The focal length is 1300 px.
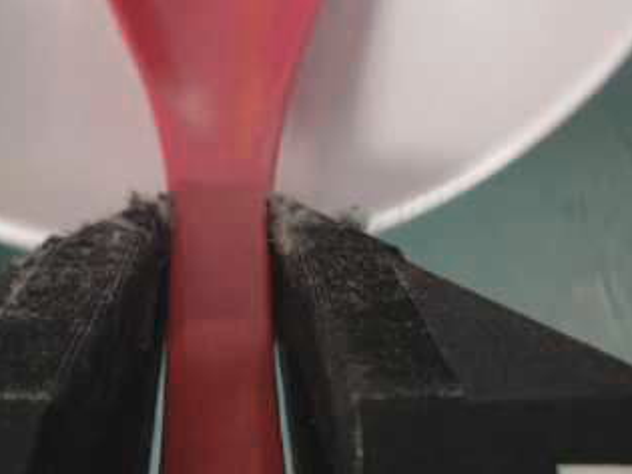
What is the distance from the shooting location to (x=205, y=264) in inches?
6.18

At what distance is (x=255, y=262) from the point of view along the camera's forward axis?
15.7cm

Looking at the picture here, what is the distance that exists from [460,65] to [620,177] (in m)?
0.08

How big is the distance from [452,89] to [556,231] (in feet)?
0.26

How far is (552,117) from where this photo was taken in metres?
0.17

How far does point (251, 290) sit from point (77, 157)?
0.194 feet

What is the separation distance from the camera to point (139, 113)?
209 millimetres

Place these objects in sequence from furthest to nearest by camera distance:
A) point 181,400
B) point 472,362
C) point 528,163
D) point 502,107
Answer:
point 528,163 > point 502,107 > point 181,400 > point 472,362

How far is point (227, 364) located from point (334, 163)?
5.2cm

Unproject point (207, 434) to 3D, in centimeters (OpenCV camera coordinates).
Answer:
(-1.2, 2.2, 14.7)

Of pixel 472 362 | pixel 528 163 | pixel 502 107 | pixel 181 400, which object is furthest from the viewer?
pixel 528 163

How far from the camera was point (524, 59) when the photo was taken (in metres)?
0.18

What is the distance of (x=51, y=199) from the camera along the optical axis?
197 mm

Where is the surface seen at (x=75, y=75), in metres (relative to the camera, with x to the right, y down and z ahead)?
(-0.040, -0.027, 0.212)

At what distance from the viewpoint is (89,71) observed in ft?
0.70

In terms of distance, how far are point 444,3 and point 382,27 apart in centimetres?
1.1

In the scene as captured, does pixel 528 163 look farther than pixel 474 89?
Yes

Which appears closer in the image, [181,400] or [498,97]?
[181,400]

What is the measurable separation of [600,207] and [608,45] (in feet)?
0.32

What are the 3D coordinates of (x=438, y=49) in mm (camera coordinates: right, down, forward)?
(18, -28, 197)

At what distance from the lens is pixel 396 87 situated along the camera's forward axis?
0.650 ft

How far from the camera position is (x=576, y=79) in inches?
6.64

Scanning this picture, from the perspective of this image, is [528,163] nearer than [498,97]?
No
